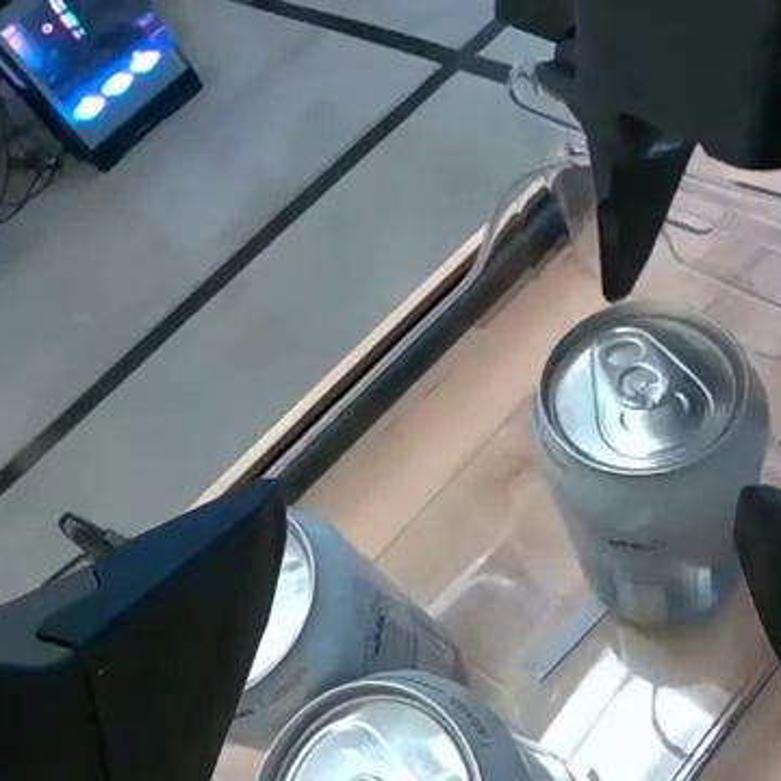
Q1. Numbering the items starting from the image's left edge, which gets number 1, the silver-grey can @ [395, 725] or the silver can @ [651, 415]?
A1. the silver-grey can

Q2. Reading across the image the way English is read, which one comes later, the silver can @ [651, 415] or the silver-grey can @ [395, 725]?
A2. the silver can

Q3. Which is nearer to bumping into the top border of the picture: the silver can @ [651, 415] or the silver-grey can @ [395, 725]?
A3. the silver can

